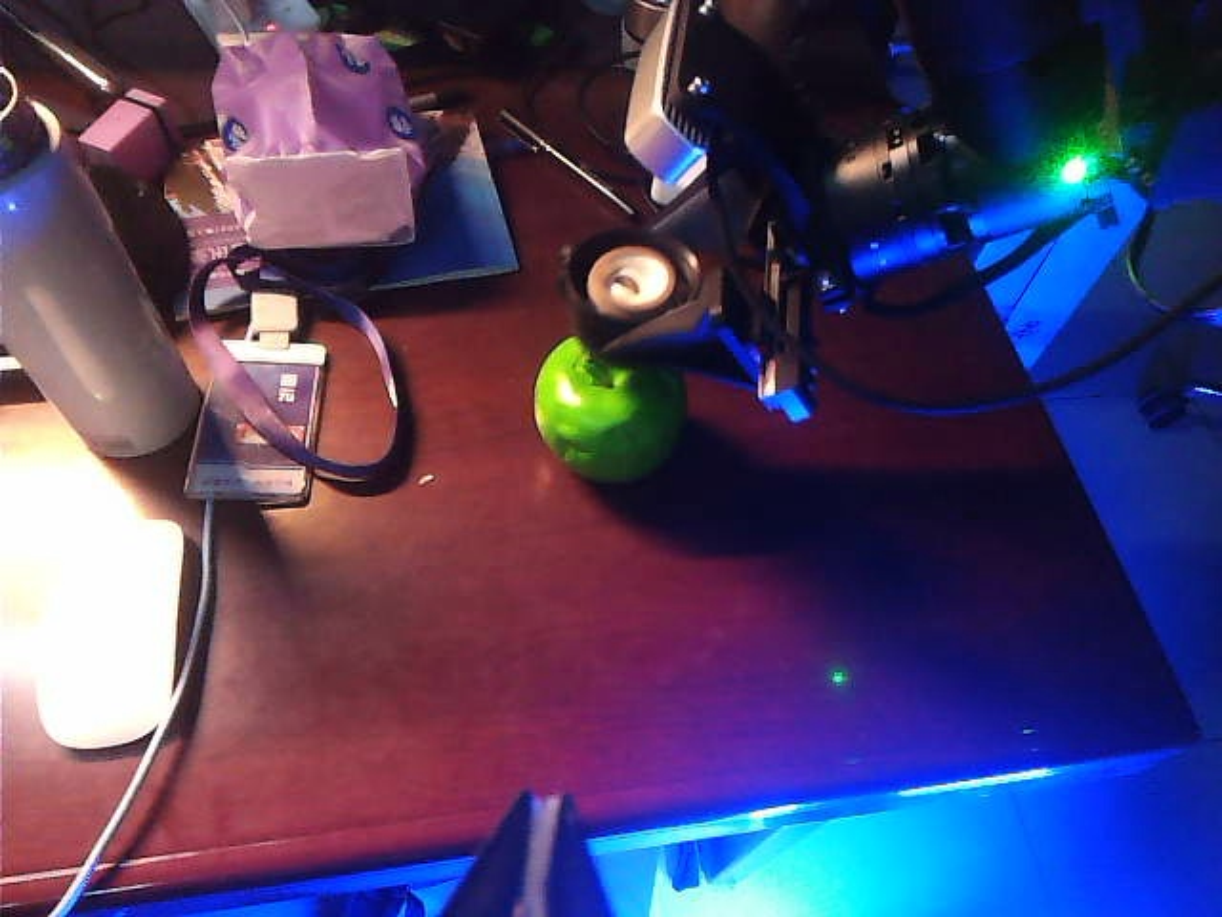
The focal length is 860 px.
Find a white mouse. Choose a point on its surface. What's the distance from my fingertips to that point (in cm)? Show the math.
Where the fingertips would meet: pixel (542, 808), depth ≈ 9.5 cm
White mouse: pixel (107, 629), depth ≈ 40.7 cm
Forward = object depth - fingertip depth = 40.7 - 9.5 = 31.2 cm
Right of the fingertips ≈ -23.3 cm
Down from the fingertips ≈ 4.1 cm
Straight-line distance = √(forward² + right² + down²) = √(31.2² + (-23.3)² + 4.1²) = 39.2 cm
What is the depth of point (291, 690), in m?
0.412
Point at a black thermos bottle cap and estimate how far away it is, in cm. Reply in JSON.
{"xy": [629, 283], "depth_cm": 40.2}
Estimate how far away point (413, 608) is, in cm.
43.9
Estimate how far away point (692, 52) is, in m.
0.298
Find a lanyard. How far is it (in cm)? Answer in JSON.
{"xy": [258, 413], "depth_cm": 48.2}
